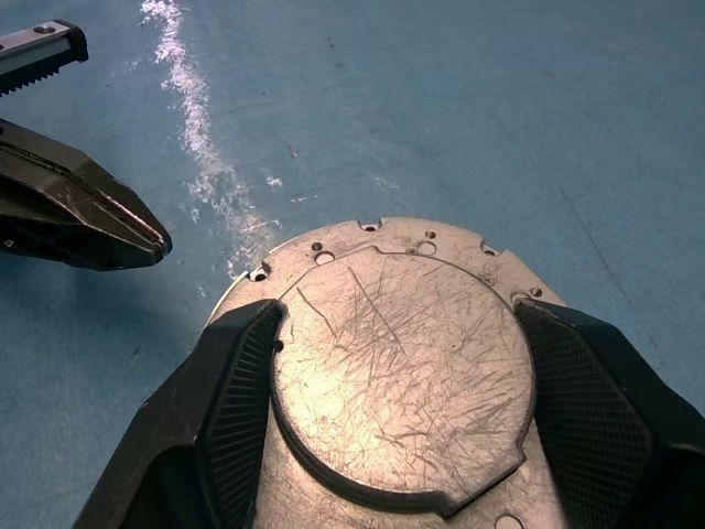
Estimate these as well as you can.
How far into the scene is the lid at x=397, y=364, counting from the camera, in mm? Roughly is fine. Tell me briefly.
92 mm or so.
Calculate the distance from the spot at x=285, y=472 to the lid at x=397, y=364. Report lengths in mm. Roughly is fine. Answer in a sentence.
My estimate is 31 mm.
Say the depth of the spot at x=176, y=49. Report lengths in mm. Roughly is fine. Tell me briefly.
About 245 mm.
